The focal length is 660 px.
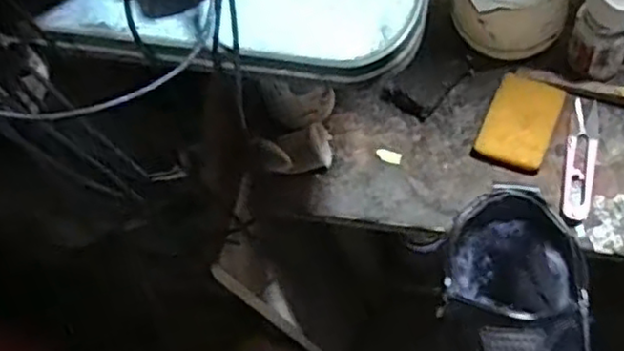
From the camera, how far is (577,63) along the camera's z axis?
487 mm

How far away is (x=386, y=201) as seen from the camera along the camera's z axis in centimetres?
48.0

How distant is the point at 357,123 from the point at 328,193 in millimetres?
59

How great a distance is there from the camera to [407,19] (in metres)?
0.311

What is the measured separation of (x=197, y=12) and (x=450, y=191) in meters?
0.219

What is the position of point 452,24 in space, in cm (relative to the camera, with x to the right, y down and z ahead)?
(11.1, -11.7, 52.8)

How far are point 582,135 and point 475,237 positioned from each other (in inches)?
6.47

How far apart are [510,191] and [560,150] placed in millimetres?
130

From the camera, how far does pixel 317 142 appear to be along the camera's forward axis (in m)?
0.490

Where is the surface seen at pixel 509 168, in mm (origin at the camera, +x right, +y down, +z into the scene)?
(143, -7, 472)

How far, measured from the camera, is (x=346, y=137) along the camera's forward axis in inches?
19.92

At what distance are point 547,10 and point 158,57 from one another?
27.6 cm

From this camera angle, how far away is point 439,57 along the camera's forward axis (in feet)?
1.691

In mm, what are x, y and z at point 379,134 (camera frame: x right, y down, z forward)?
(52, -29, 503)

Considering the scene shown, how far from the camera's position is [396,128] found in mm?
503

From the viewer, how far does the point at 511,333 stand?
271 mm

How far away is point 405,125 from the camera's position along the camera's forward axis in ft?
1.647
